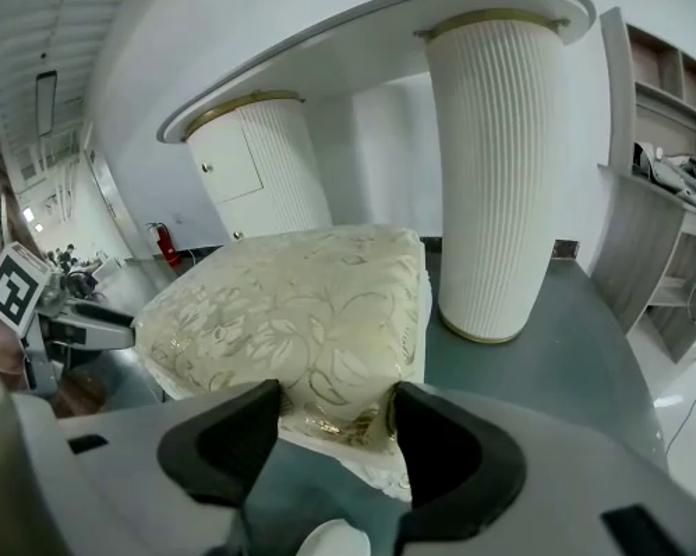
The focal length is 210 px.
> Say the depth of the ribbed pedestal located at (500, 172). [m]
0.291 m
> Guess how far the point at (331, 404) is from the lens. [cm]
9.6 cm
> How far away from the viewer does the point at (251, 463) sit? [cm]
6.9 cm
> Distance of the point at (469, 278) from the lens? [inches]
16.6 in
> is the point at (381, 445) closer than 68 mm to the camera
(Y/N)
N
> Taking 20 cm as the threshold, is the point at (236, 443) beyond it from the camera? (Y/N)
N
